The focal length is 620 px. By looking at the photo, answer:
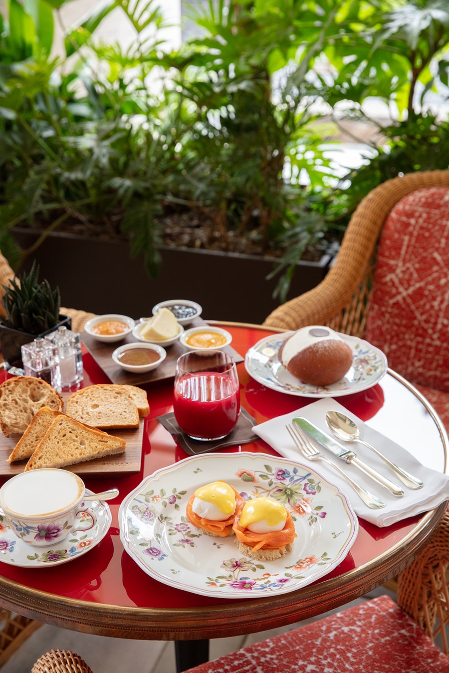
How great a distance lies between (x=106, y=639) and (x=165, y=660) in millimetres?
182

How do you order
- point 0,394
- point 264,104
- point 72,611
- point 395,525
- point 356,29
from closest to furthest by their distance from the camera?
point 72,611
point 395,525
point 0,394
point 264,104
point 356,29

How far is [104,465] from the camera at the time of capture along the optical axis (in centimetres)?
99

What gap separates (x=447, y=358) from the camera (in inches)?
73.2

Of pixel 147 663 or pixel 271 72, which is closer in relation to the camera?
pixel 147 663

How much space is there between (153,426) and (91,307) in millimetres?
2093

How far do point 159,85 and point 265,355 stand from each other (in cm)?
373

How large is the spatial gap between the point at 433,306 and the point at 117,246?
64.3 inches

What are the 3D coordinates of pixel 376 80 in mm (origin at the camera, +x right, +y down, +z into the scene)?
(609, -1029, 2473)

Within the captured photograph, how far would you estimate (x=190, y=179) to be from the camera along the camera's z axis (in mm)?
2691

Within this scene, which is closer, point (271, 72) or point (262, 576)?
point (262, 576)

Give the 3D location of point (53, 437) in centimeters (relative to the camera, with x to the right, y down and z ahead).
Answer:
(-27, 16, 99)

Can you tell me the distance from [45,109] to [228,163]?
1064 millimetres

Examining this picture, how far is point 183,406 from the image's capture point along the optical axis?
1.06 metres

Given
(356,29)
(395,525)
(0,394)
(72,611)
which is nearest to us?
(72,611)

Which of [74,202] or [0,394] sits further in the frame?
[74,202]

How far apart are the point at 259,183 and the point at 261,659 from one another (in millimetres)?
2005

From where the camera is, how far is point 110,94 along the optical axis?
2.89 m

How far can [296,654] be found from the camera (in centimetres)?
103

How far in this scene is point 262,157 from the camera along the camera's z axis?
8.56ft

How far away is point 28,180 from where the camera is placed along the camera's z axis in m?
2.63

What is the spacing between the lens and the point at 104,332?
4.70 ft

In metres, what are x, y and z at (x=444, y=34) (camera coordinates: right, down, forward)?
(0.82, -1.12, 2.29)
